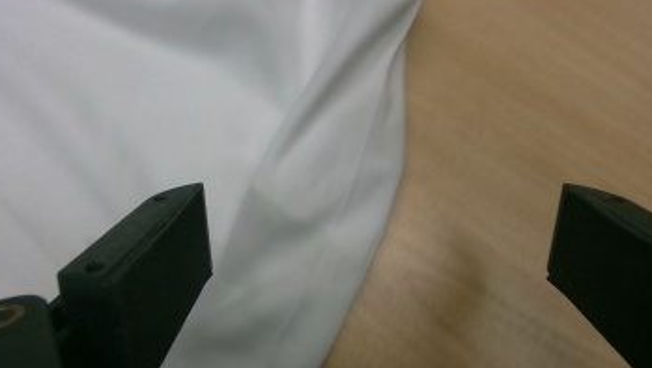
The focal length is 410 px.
Q: Pixel <651, 260> or pixel <258, 133>: which one is nearer the camera?
A. pixel <651, 260>
B. pixel <258, 133>
A: A.
Q: Depth reading at pixel <365, 176>?
A. 12.7 cm
B. 5.9 cm
A: A.
Q: camera to pixel <165, 55> distance pls
A. 27.2 cm
B. 13.4 cm
C. 38.8 cm
D. 19.1 cm
A: B.
Q: Pixel <301, 294> — depth?
A. 11.7 cm
B. 7.2 cm
A: A.
Q: Say whether pixel <204, 94> is located less than 20 cm from the camera that shot this.
A. Yes
B. No
A: A.
